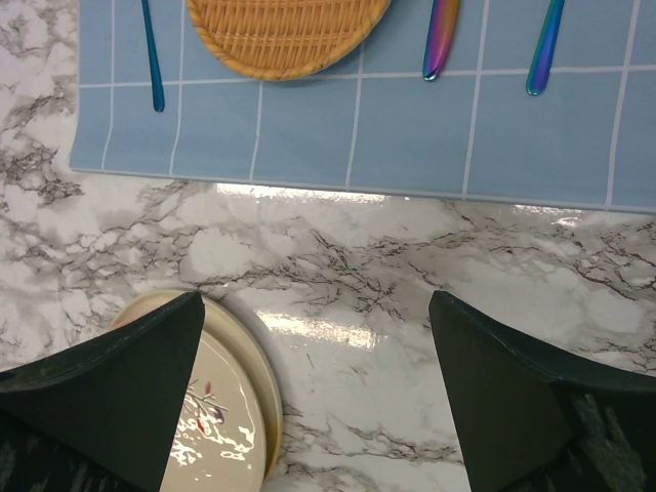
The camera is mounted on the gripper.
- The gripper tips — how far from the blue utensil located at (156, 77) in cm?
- 31.0 centimeters.
